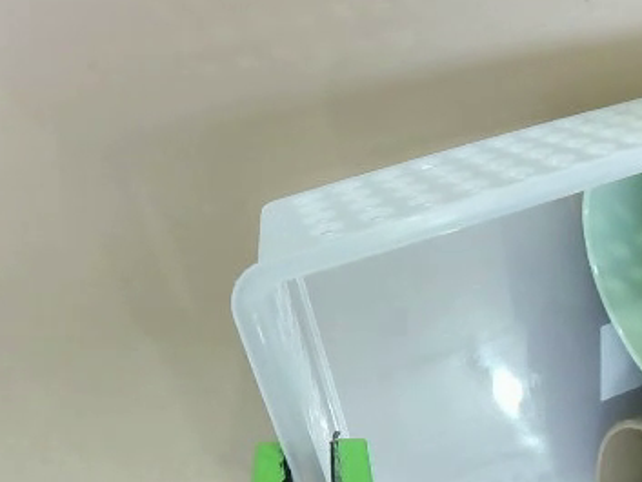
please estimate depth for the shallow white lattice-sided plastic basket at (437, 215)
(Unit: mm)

It's about 136 mm away.

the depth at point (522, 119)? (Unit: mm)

It's roughly 225 mm from the lens.

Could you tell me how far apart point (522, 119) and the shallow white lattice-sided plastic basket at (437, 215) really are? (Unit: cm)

Close to 10.8 cm.

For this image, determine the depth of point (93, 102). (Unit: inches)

About 8.4 in from the camera.

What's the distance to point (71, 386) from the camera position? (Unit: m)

It's 0.248 m away.

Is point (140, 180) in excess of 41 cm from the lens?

no

